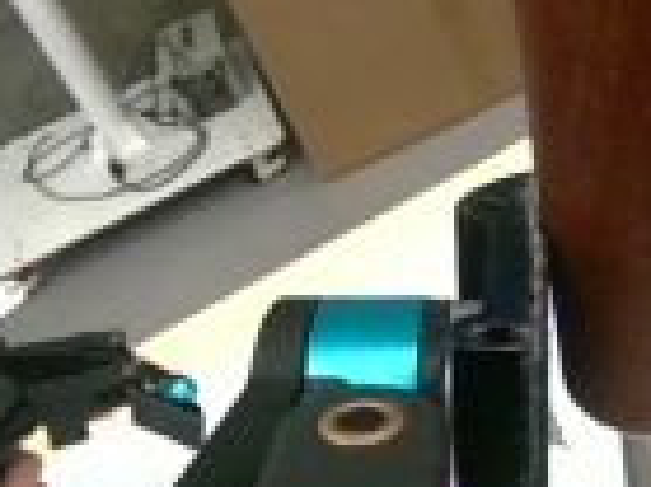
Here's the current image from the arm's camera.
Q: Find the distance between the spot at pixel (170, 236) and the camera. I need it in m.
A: 2.20 m
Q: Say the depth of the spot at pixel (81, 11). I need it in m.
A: 2.55 m
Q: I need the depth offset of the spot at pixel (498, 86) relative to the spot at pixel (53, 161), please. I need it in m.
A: -0.47 m
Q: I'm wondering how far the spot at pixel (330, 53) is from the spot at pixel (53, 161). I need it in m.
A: 0.85 m
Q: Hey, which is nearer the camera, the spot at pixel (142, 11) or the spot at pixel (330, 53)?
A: the spot at pixel (330, 53)
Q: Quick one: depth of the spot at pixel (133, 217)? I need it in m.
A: 2.33 m
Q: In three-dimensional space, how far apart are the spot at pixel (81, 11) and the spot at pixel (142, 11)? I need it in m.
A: 0.14 m
